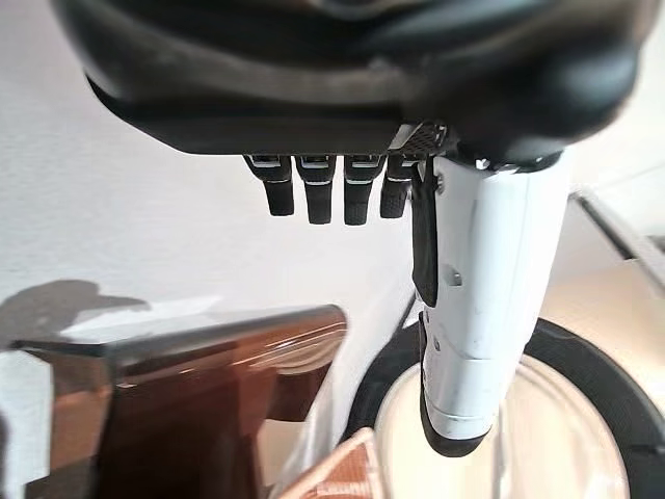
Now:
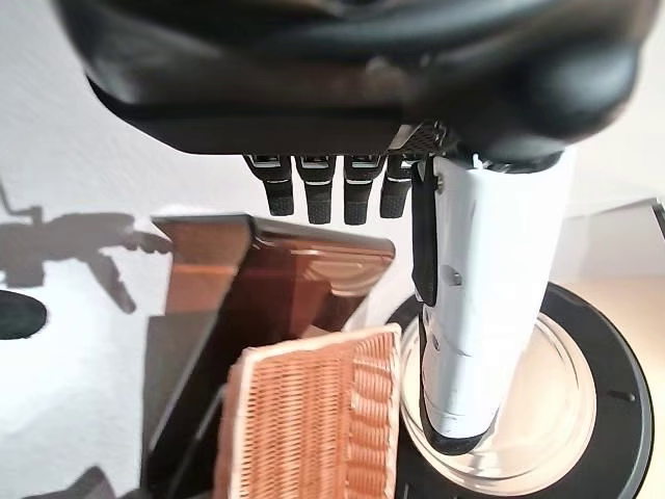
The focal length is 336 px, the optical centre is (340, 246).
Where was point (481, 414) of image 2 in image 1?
on the gripper
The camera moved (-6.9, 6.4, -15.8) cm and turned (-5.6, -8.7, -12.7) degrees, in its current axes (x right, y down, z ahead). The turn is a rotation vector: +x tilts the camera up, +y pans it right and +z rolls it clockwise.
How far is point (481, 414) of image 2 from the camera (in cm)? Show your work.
Match in image 1: it moves with the camera, so can't triangulate
Depth by eye ≈ 10.5 cm
